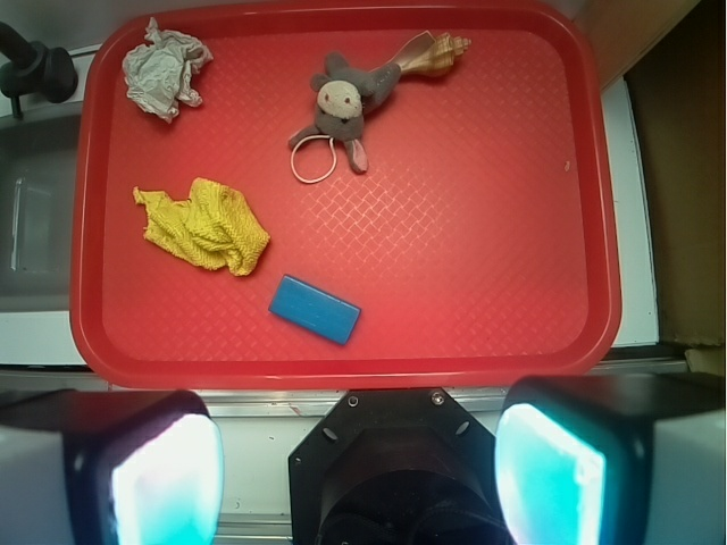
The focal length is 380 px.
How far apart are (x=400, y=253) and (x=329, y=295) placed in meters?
0.062

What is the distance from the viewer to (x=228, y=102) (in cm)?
30.0

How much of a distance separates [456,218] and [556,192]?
0.083 metres

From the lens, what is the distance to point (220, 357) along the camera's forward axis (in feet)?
0.932

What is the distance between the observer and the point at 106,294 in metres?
0.291

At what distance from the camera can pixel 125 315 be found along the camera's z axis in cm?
28.9

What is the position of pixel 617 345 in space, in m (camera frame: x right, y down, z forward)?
(0.212, 0.053, 0.279)

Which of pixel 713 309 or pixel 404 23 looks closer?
pixel 713 309

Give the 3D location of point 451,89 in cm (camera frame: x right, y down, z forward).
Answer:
(8.5, -15.2, 29.5)

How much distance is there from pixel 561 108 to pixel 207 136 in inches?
11.34

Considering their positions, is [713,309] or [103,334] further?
[103,334]

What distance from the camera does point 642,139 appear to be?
28.8cm

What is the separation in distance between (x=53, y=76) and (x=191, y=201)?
0.180m

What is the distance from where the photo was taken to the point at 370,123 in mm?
294

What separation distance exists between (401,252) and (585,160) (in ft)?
0.529

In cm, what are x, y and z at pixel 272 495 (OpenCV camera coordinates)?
(-5.6, 16.5, 27.7)

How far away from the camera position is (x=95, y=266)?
0.286 meters

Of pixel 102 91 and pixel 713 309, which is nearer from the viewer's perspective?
pixel 713 309

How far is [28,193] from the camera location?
309mm

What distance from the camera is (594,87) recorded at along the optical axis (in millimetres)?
276

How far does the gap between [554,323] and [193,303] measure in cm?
27.7
